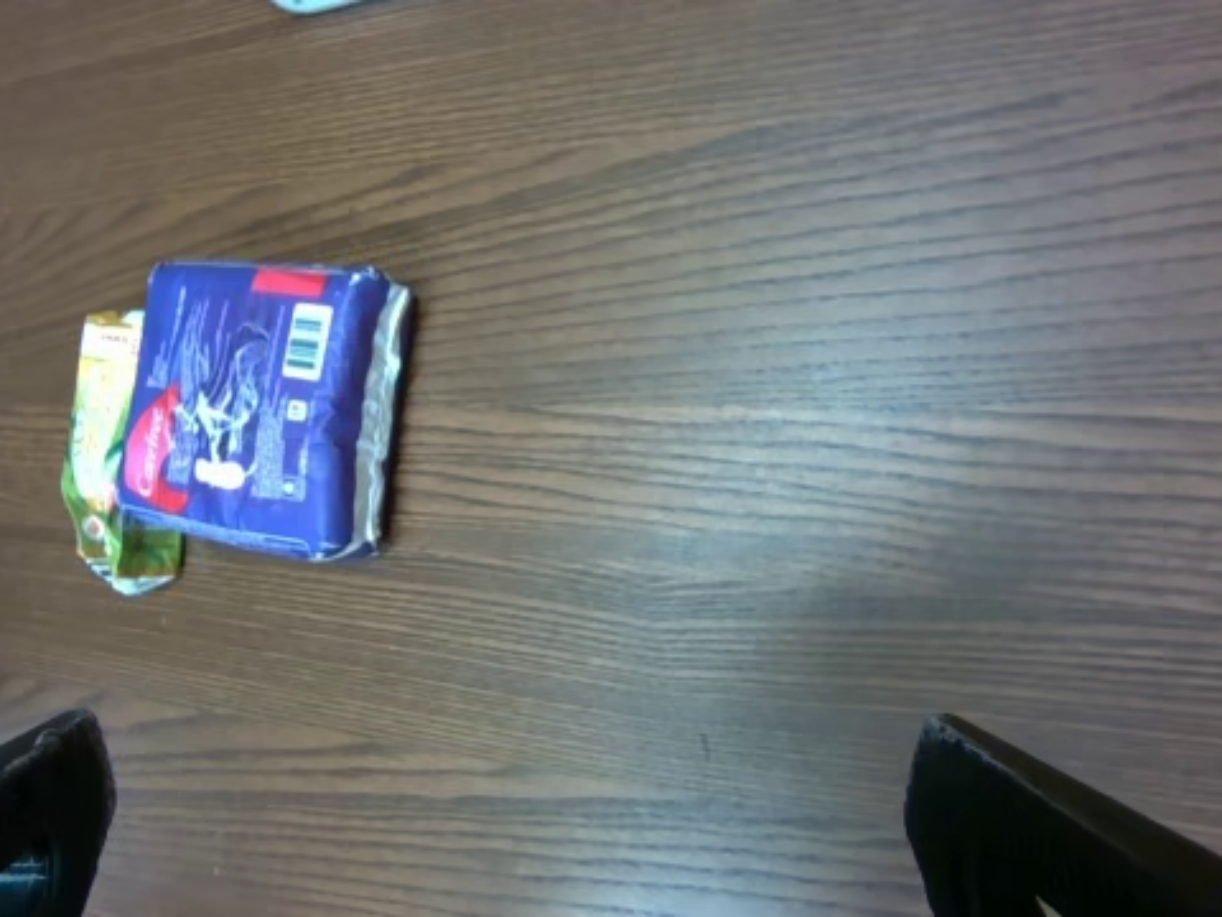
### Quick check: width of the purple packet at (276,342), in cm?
12.5 cm

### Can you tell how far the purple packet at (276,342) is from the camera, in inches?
14.4 in

